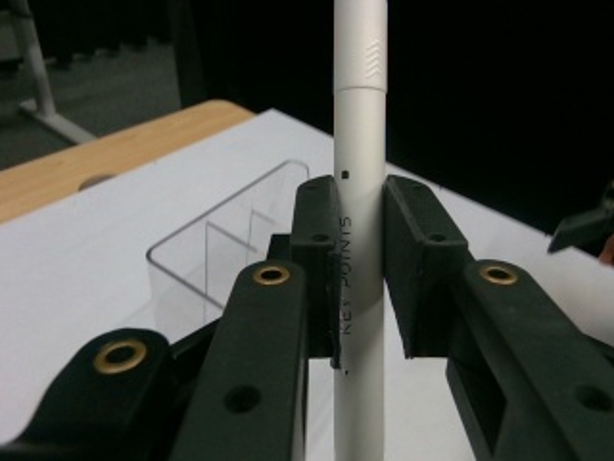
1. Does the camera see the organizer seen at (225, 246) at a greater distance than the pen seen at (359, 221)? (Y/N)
Y
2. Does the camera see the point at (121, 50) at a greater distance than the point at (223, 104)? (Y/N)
Y
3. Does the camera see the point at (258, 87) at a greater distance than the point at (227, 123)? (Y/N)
Y
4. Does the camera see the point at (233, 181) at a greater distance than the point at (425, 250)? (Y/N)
Y
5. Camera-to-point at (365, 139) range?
approx. 0.089 m
